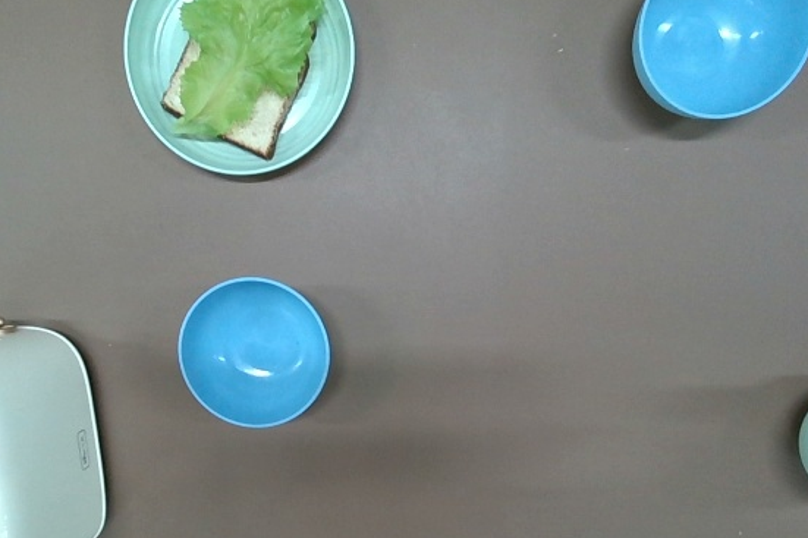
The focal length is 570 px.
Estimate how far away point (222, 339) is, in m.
0.532
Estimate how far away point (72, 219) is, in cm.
54.1
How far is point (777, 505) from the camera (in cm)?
56.0
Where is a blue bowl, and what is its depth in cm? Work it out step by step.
Pixel: (254, 349)
Endpoints: (179, 352), (329, 352)
Apparent size = 329 − 179 = 150 px
True size ≈ 13.4 cm
Depth = focal length × true size ÷ apparent size = 570 × 13.4 ÷ 150 = 50.9 cm
